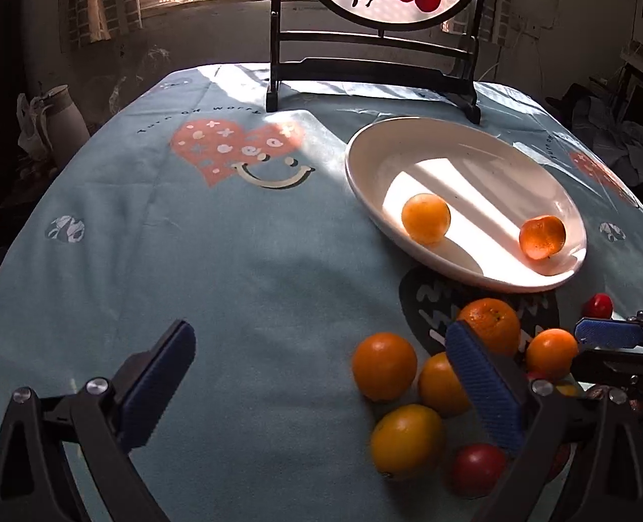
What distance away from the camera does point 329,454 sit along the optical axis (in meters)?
0.143

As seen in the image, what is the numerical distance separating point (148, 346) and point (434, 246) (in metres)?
0.223

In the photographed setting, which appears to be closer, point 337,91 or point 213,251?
point 213,251

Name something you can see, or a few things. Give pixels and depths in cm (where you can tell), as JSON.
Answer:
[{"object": "blue tablecloth", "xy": [198, 266], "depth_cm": 21.5}, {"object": "mandarin", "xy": [541, 237], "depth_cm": 20.7}, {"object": "pale orange fruit", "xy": [424, 217], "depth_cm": 22.3}, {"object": "black stand", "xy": [371, 74], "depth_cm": 45.0}, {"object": "white plate", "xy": [566, 207], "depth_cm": 25.8}, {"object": "lone red tomato", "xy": [597, 305]}]

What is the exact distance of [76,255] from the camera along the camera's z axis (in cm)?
20.3

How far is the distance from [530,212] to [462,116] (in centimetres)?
26.8

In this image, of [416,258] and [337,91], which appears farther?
[337,91]

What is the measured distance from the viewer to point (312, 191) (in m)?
0.283

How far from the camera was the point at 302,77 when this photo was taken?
1.448 feet

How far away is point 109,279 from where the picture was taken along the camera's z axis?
197 millimetres

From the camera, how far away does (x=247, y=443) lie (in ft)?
0.470

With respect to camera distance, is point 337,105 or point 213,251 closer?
point 213,251

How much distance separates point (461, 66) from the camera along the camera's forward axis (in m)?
0.450

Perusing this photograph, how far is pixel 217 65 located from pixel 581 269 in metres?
0.746

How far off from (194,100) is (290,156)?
0.782 ft

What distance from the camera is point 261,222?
249 millimetres

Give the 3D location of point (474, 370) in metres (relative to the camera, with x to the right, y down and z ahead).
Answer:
(0.050, 0.037, 0.090)

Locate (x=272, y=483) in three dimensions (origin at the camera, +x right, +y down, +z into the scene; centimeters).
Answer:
(-2.5, 11.6, 13.0)
